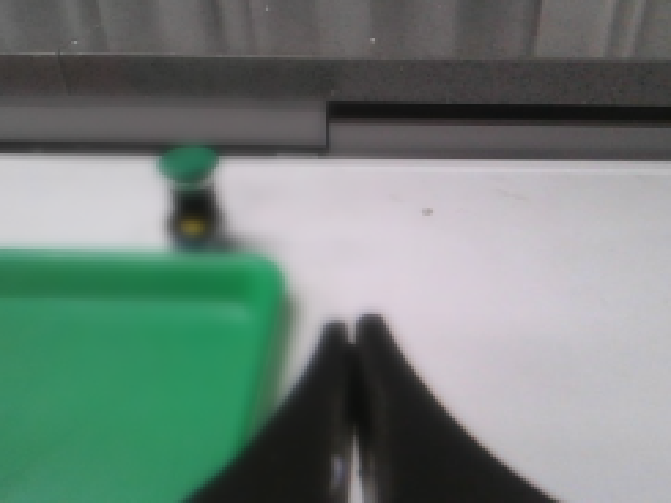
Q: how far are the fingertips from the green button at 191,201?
28.4 cm
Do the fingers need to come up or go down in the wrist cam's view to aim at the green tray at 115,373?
down
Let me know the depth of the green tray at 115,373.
32.4 cm
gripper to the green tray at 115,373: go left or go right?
left
